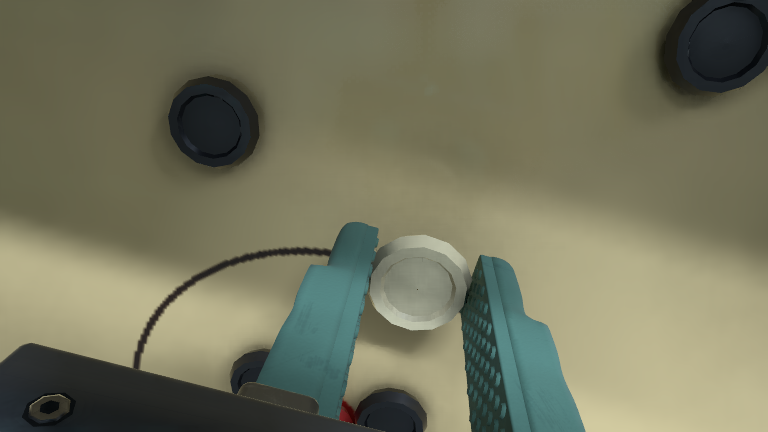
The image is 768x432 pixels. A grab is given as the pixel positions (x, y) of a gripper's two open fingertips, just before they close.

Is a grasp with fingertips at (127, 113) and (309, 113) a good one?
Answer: Yes

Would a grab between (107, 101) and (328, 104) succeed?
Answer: Yes

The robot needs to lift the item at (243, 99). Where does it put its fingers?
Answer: [[172, 49], [262, 188]]

